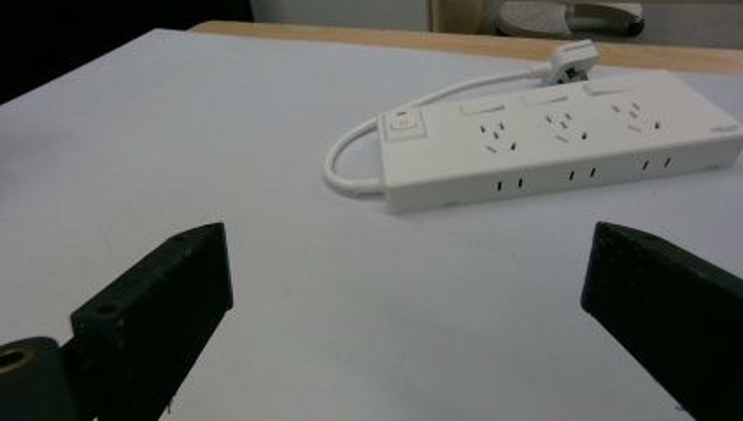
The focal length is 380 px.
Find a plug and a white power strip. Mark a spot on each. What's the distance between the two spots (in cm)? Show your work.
Plug: pixel (572, 60), depth ≈ 29.3 cm
White power strip: pixel (561, 137), depth ≈ 23.8 cm
Gap across the image ≈ 7.9 cm
Depth gap = 29.3 - 23.8 = 5.5 cm
Distance = √(gap across the image² + depth gap²) = √(7.9² + 5.5²) = 9.6 cm
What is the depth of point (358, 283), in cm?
21.2
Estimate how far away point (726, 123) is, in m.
0.23
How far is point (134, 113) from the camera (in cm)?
41.4
